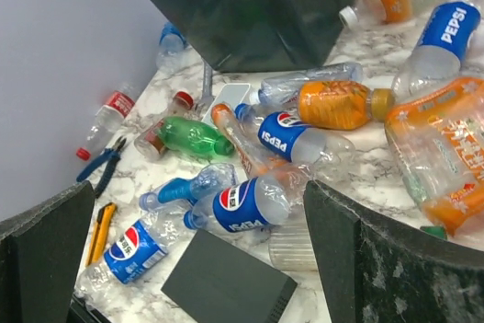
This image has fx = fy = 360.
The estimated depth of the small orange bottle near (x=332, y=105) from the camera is 468 millimeters.
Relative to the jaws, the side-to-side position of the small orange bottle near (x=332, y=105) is 164 millimeters right.
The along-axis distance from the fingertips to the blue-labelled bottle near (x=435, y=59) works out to 257 millimeters.
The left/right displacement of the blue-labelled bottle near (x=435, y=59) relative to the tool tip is 267 millimeters right.
